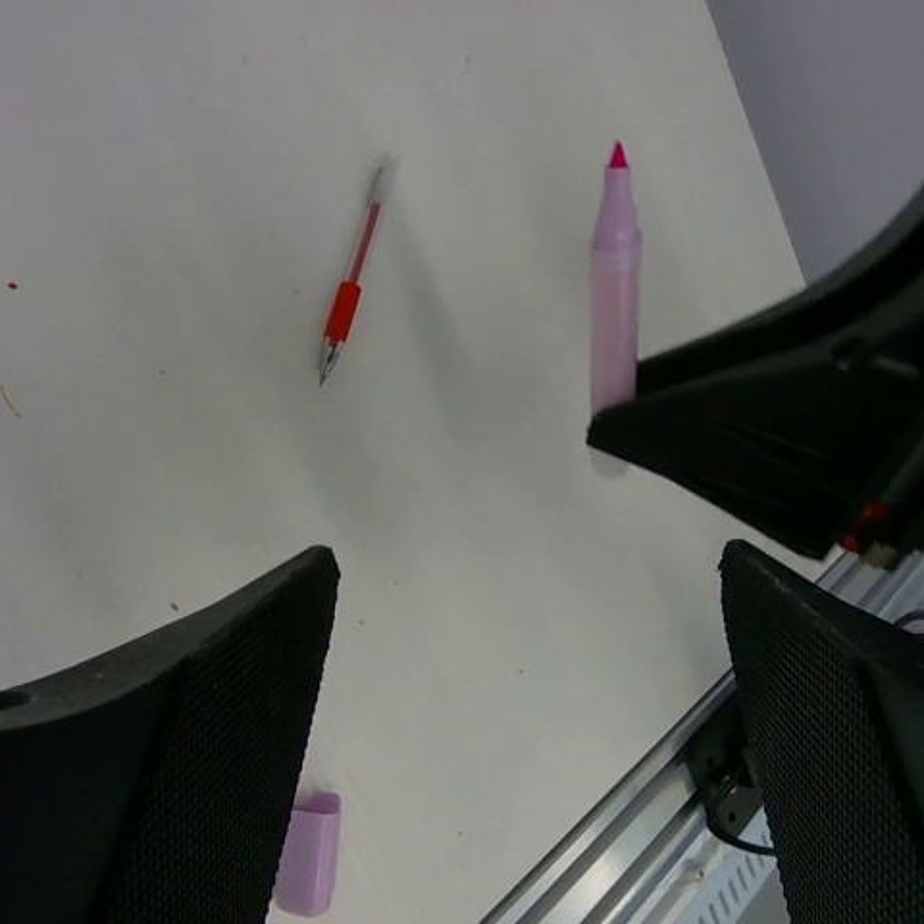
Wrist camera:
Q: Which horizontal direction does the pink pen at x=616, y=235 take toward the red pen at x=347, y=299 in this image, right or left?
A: left
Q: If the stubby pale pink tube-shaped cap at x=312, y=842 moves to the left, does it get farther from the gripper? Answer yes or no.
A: yes
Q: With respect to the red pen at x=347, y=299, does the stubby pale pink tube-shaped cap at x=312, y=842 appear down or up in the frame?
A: down
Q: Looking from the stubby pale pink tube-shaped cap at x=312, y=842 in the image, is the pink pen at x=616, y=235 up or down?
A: up
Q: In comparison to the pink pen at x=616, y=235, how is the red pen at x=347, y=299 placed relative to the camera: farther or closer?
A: farther
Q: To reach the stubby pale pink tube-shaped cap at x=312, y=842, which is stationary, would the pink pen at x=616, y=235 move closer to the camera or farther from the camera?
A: farther
